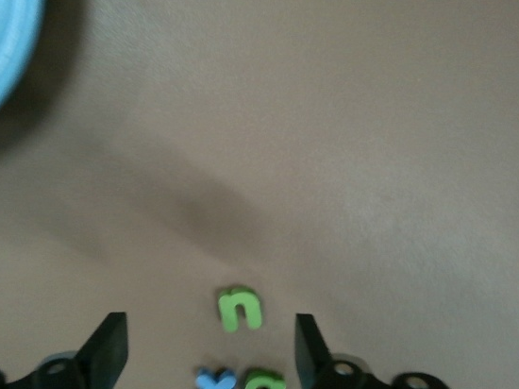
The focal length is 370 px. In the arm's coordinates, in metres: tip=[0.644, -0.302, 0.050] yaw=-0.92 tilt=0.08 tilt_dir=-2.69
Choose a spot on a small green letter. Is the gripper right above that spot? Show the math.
Small green letter: at (243, 296)
Going straight down, the gripper lands at: (217, 289)
Error right in the picture ≈ 0.016 m
Error up in the picture ≈ -0.002 m
Picture right, in the arm's axes = (cos(yaw), sin(yaw)) = (cos(-0.92), sin(-0.92)) = (0.606, -0.796)
Picture up, in the arm's axes = (-sin(yaw), cos(yaw)) = (0.796, 0.606)
Move = error right × picture right + error up × picture up = 0.016 × (0.606, -0.796) + (-0.002) × (0.796, 0.606) = (0.008, -0.014) m
New position = tip + move = (0.644, -0.302) + (0.008, -0.014) = (0.652, -0.316) m
Length of the move = √(0.008² + (-0.014)²) = 0.016 m
Lined up (within 0.02 m)? 0.016 < 0.02, so yes
